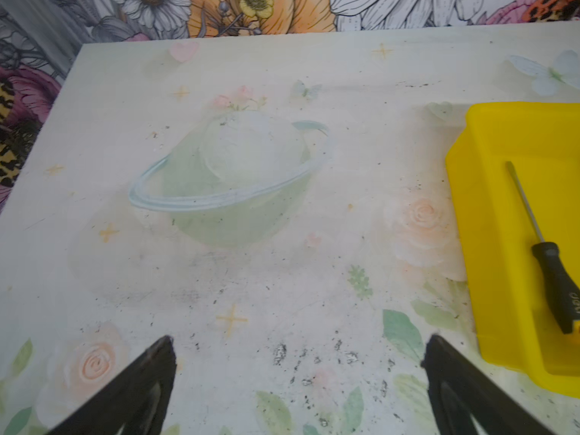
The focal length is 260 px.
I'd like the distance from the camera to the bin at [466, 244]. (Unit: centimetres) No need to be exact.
It's roughly 27cm from the lens.
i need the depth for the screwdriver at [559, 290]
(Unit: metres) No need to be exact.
0.24m.
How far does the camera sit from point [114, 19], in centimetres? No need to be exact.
Estimated at 45cm.
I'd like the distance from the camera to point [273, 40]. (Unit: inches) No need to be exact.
Looks like 18in.
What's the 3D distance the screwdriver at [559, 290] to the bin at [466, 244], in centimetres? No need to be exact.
Just about 9cm.
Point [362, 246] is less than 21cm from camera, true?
nope
